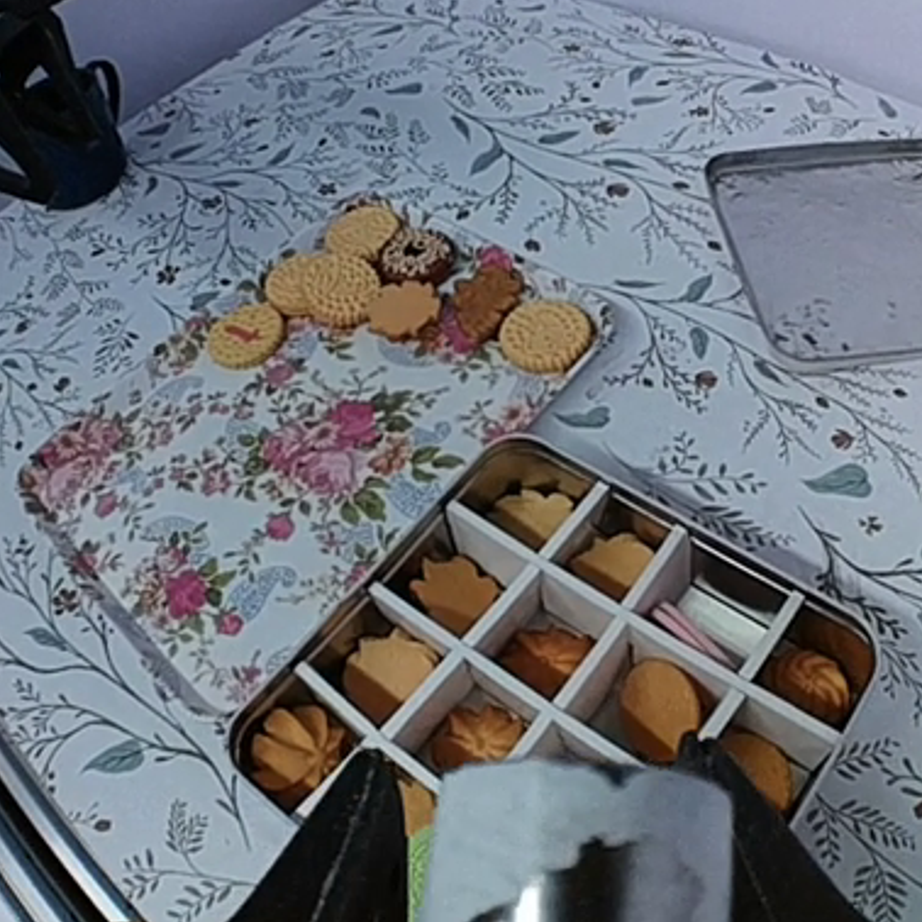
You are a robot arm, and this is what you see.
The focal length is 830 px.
**To tow the floral tray @ <220, 501> further from the centre of the photo, which side of it should the rope be tied to, left or right?**
Left.

**Say someone nudges the floral tray @ <220, 501> straight away from the middle of the picture. Would it slide right or left?**
Left.

